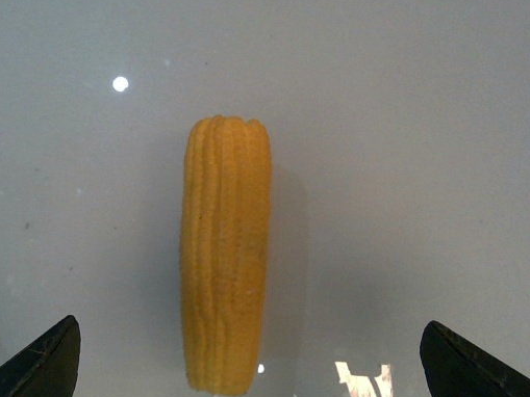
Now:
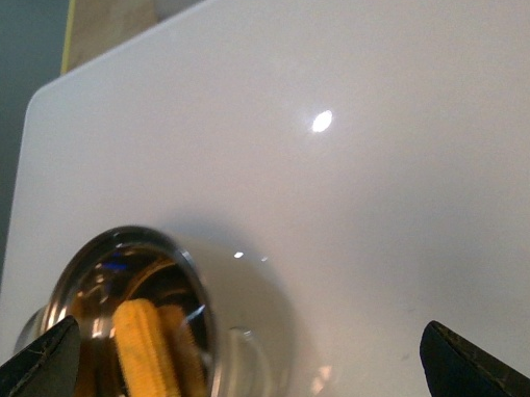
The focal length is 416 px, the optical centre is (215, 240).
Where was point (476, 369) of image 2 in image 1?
on the gripper
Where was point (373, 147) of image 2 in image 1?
out of view
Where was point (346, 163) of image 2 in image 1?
out of view
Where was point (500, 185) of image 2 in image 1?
out of view
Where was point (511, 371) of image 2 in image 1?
on the gripper
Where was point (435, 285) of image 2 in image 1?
[153, 95]
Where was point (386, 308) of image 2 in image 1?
[97, 133]
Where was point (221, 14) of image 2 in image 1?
out of view
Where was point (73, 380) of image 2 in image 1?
on the gripper
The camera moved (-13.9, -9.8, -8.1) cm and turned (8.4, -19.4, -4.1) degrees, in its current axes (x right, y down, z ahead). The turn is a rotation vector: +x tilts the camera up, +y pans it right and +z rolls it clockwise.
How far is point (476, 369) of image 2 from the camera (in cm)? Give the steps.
In image 1: it moves with the camera, so can't triangulate
Estimated depth: about 8.0 cm
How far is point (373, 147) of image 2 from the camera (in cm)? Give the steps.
In image 1: out of view, so can't triangulate
Estimated depth: about 44.0 cm
